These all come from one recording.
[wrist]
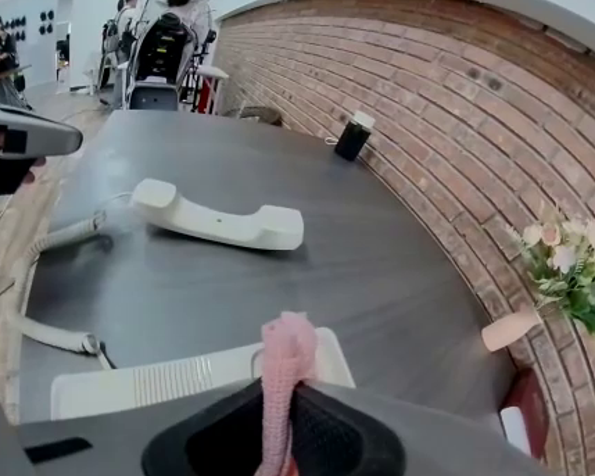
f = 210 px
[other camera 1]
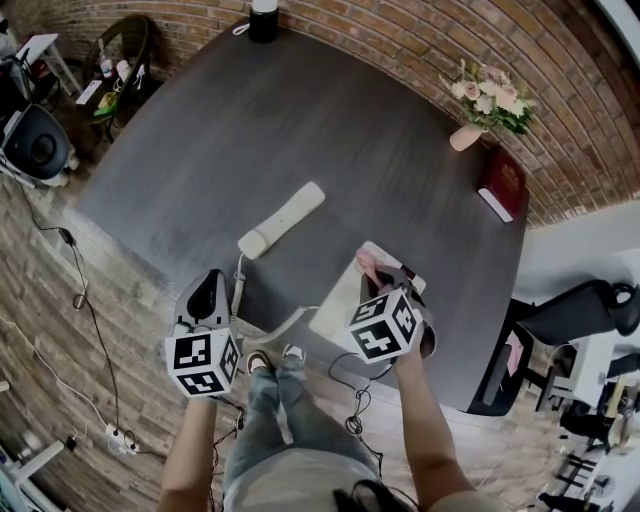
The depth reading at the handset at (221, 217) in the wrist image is twenty-five centimetres.
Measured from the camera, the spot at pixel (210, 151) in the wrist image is forty centimetres away.
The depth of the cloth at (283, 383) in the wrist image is eight centimetres.
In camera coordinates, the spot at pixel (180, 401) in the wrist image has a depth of six centimetres.
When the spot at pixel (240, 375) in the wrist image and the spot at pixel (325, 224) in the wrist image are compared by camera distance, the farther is the spot at pixel (325, 224) in the wrist image.
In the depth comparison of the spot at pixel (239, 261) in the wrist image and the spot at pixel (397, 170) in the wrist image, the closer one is the spot at pixel (239, 261) in the wrist image.
